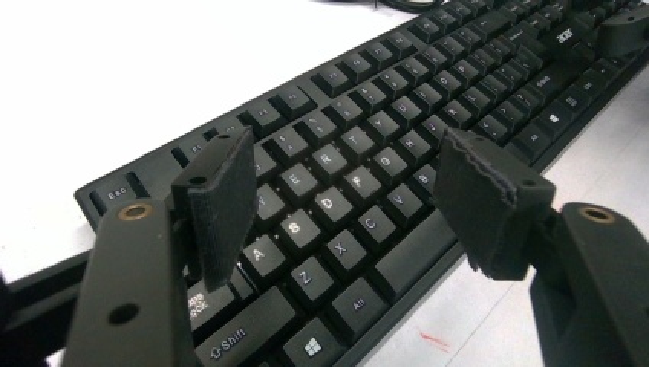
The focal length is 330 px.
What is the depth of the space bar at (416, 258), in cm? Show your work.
Physical size ≈ 1.5 cm
Opposite edges: (401, 242), (426, 268)
Size in the image = √((426 - 401)² + (268 - 242)²) = 36 px
Distance from the camera = focal length · physical size / size in the image = 330 · 1.5 / 36 = 13.8 cm
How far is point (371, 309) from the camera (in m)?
0.131
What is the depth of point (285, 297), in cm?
12.8
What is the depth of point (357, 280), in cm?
13.5
